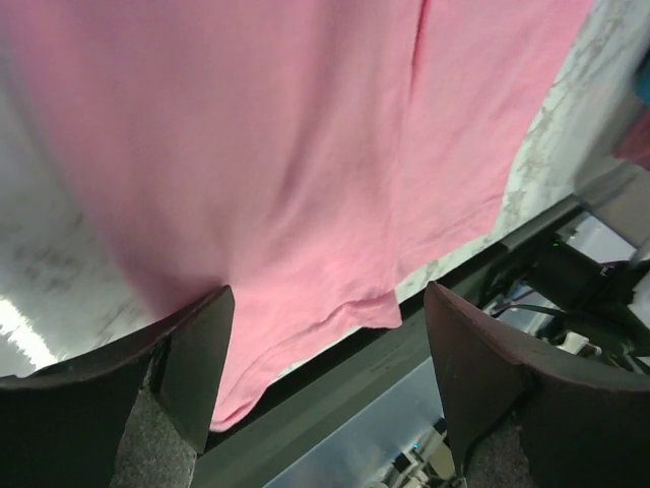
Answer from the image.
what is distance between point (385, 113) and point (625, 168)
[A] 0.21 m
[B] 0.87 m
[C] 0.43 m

C

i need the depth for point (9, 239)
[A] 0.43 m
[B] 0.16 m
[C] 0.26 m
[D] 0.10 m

D

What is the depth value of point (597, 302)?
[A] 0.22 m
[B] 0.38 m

B

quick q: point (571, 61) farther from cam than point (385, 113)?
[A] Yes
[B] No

A

